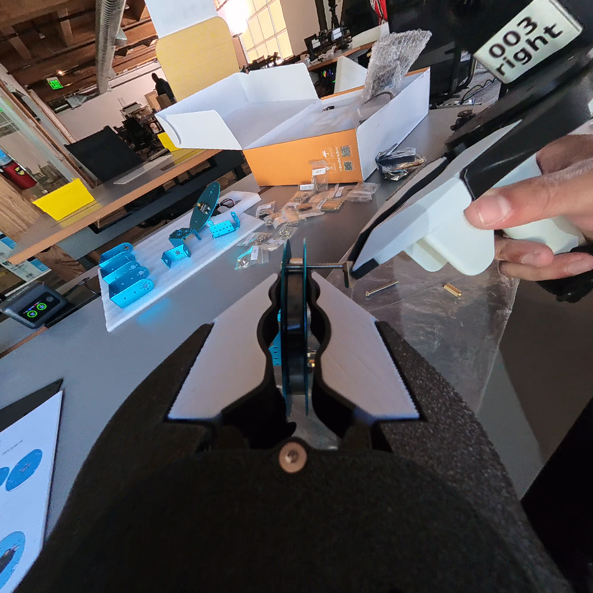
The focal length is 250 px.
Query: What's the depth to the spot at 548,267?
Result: about 0.159 m
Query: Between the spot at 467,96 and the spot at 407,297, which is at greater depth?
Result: the spot at 467,96
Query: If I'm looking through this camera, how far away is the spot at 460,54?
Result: about 1.606 m
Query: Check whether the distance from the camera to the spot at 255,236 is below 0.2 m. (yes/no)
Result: no
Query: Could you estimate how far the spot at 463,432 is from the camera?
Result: about 0.060 m
